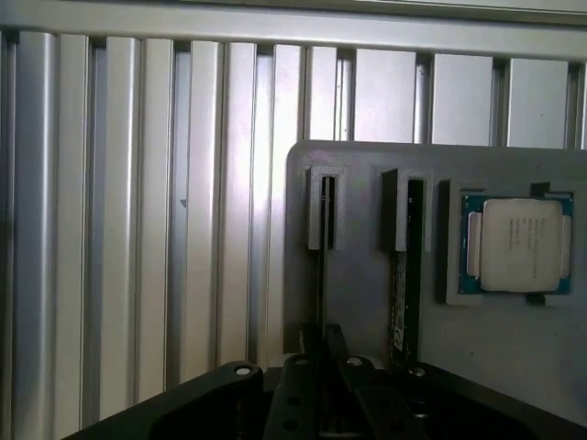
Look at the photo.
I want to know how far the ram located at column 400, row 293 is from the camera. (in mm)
~163 mm
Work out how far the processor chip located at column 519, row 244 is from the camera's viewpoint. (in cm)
~16.2 cm
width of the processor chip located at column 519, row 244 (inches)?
~2.0 in
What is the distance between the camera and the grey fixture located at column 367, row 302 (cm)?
~17.4 cm
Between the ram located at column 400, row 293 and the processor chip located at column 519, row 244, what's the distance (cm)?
~5.9 cm
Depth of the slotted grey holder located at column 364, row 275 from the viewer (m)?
~0.173 m
